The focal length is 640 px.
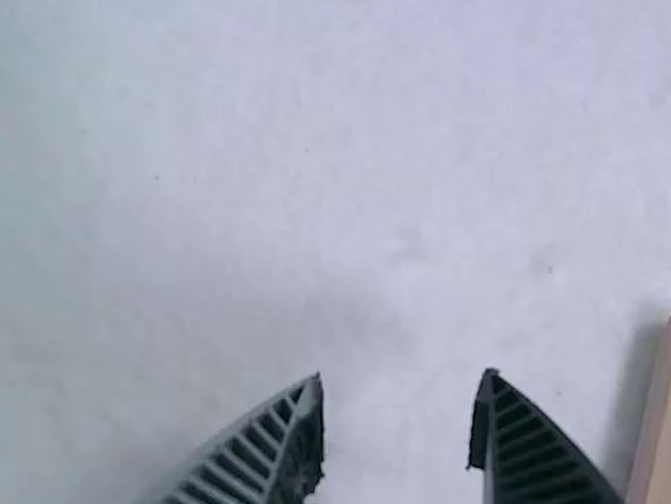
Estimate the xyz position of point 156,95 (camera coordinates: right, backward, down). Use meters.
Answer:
(-0.046, -0.173, -0.041)

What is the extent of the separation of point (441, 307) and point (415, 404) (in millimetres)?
25

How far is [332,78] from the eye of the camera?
175 mm

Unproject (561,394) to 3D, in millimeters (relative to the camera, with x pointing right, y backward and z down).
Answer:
(56, -157, 35)

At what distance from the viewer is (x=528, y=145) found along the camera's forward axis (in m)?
0.172

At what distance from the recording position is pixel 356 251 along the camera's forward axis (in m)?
0.164

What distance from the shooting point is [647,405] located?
0.157m

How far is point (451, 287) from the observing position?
16.2cm

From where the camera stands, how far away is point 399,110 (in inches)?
6.82

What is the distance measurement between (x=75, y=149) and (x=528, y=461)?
13.4cm

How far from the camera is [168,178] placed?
0.550 ft

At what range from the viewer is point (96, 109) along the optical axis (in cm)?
17.2

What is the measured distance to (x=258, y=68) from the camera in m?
0.175

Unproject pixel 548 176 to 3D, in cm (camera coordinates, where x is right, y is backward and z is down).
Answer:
(5.6, -17.0, -2.0)

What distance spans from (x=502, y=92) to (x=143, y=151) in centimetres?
9.6

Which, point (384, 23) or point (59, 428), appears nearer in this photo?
point (59, 428)

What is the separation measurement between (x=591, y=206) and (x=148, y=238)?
11.4 cm

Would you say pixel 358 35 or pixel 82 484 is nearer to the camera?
pixel 82 484

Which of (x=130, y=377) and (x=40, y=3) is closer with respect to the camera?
(x=130, y=377)

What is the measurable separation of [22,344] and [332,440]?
0.078m

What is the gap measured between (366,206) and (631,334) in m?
0.074
